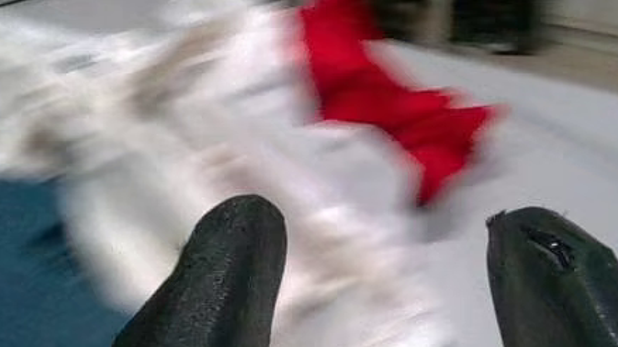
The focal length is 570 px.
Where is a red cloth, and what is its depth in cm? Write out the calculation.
Location: (381, 95)
Edges: (296, 13), (465, 164)
Size in pixels = √((465 − 296)² + (164 − 13)²) = 227 px
Physical size ≈ 12.6 cm
Depth = focal length × physical size / size in pixels = 570 × 12.6 / 227 = 31.6 cm
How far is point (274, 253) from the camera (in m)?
0.095
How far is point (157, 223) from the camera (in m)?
0.232
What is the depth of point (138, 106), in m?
0.280
